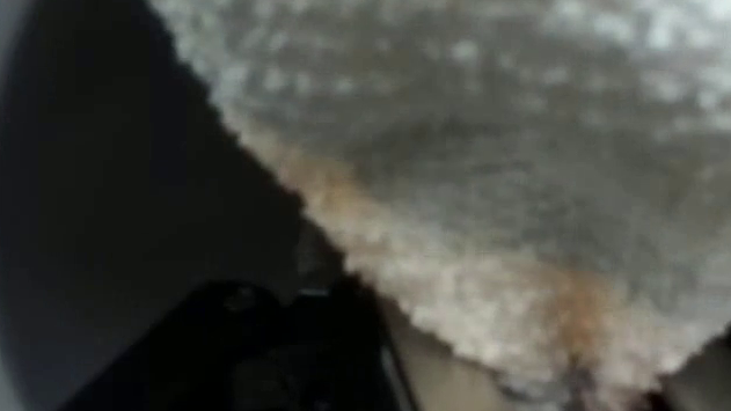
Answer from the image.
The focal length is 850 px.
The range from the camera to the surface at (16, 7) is 92 mm.
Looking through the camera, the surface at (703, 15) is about 76 mm away.
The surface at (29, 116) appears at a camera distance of 99 mm.
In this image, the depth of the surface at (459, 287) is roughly 96 mm.
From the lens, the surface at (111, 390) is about 95 mm away.
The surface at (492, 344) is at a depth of 96 mm.
